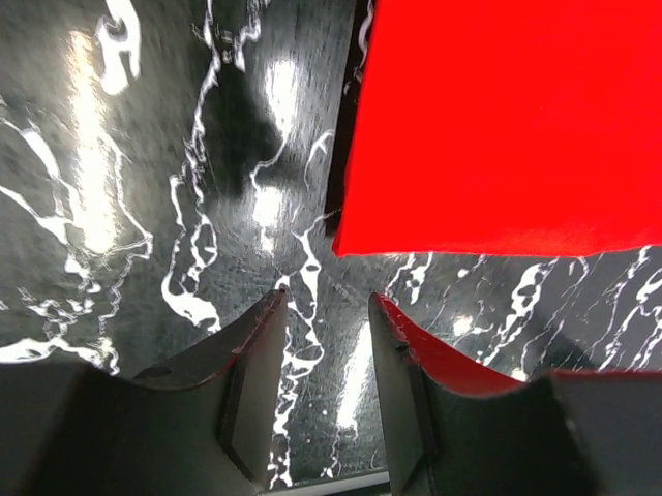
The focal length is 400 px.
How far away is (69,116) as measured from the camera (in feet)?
0.481

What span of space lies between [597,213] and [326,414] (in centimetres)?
21.2

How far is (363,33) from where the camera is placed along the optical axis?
16.3cm

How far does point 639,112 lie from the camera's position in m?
0.204

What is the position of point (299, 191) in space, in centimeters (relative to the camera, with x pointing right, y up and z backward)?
(-1.5, 2.8, -18.9)

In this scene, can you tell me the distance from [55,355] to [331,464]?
0.213 m

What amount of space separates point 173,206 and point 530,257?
0.217 metres

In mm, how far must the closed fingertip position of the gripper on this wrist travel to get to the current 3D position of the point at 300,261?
63

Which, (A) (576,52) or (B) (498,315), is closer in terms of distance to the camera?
(A) (576,52)

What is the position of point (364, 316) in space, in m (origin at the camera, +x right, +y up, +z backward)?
(0.019, -0.039, -0.243)

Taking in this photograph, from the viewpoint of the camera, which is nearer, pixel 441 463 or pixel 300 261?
pixel 441 463

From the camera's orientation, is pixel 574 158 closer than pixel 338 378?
Yes

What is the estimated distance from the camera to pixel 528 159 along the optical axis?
0.650 feet

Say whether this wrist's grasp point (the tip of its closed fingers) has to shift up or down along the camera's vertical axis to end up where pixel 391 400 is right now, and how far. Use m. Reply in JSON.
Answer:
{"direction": "down", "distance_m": 0.017}

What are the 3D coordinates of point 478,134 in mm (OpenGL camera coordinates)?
(67, 54, -184)

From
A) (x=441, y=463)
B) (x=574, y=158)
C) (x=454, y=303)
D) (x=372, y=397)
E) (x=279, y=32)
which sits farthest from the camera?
(x=372, y=397)

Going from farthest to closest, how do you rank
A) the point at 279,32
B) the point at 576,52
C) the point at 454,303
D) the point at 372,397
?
the point at 372,397
the point at 454,303
the point at 576,52
the point at 279,32

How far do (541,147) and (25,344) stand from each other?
0.868 feet

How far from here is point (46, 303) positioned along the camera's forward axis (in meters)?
0.180

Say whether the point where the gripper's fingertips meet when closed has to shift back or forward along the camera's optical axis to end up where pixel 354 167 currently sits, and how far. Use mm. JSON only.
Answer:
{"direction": "forward", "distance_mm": 29}

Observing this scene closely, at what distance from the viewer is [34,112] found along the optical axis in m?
0.143

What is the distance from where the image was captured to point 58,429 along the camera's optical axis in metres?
0.033

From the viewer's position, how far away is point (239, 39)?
0.151 m

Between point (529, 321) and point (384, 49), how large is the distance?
22.8cm

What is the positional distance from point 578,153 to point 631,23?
0.059 meters

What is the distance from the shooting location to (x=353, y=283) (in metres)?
0.227

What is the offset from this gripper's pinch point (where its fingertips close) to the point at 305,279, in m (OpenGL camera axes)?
(-0.012, 0.004, -0.067)
